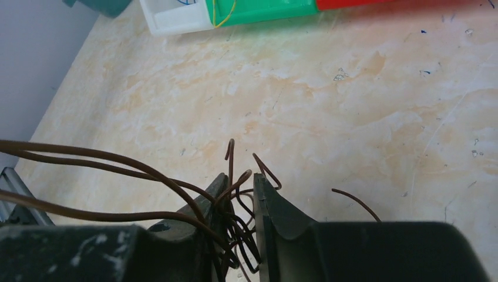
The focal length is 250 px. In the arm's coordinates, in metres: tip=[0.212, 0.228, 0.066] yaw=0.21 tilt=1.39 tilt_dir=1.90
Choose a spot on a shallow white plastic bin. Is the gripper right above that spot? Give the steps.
Shallow white plastic bin: pixel (173, 17)
Where the gripper would land: (284, 200)
Offset right in the image ≈ -0.107 m
Offset up in the image ≈ 0.230 m
Image right, in the arm's axes = (cos(yaw), sin(yaw)) = (cos(0.21), sin(0.21)) = (0.978, 0.208)
Image up, in the arm's axes = (-sin(yaw), cos(yaw)) = (-0.208, 0.978)
Move = offset right × image right + offset up × image up = -0.107 × (0.978, 0.208) + 0.230 × (-0.208, 0.978) = (-0.152, 0.203) m
New position = tip + move = (0.212, 0.228) + (-0.152, 0.203) = (0.060, 0.431) m
Length of the move = √((-0.152)² + 0.203²) = 0.254 m
Lined up (within 0.02 m)? 0.254 ≥ 0.02, so no
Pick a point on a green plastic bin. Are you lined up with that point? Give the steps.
Green plastic bin: pixel (253, 11)
Where the gripper would land: (284, 200)
Offset right in the image ≈ 0.001 m
Offset up in the image ≈ 0.168 m
Image right, in the arm's axes = (cos(yaw), sin(yaw)) = (cos(0.21), sin(0.21)) = (0.978, 0.208)
Image up, in the arm's axes = (-sin(yaw), cos(yaw)) = (-0.208, 0.978)
Move = offset right × image right + offset up × image up = 0.001 × (0.978, 0.208) + 0.168 × (-0.208, 0.978) = (-0.034, 0.165) m
New position = tip + move = (0.212, 0.228) + (-0.034, 0.165) = (0.178, 0.393) m
Length of the move = √((-0.034)² + 0.165²) = 0.168 m
Lined up (within 0.02 m)? 0.168 ≥ 0.02, so no
